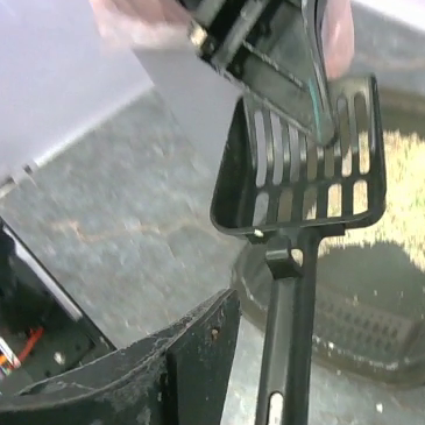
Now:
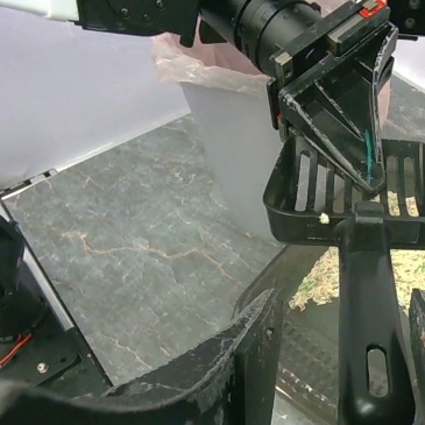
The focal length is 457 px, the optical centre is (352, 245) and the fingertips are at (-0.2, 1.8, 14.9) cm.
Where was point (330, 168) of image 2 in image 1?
[283, 124]
